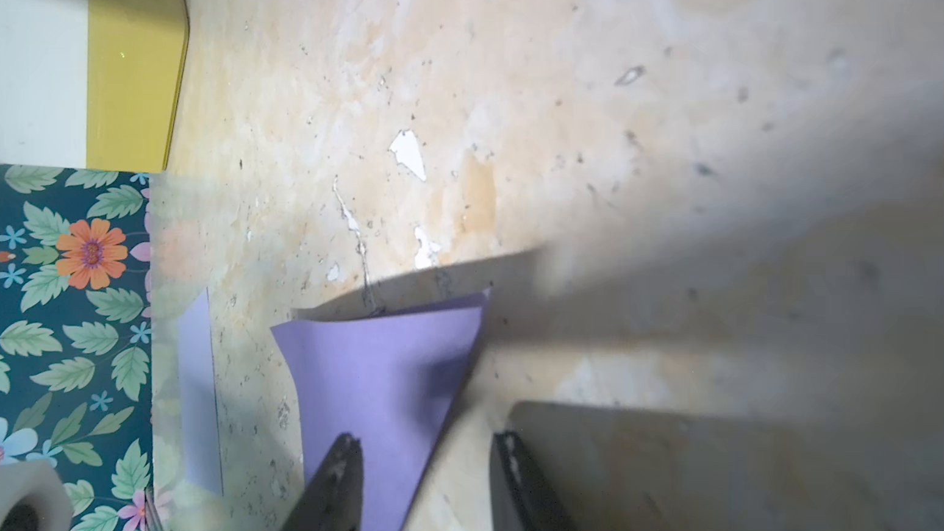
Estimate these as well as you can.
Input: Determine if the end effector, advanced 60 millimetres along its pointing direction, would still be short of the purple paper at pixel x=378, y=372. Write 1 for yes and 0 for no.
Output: 0
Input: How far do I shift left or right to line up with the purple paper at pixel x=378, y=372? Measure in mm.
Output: 13 millimetres left, approximately.
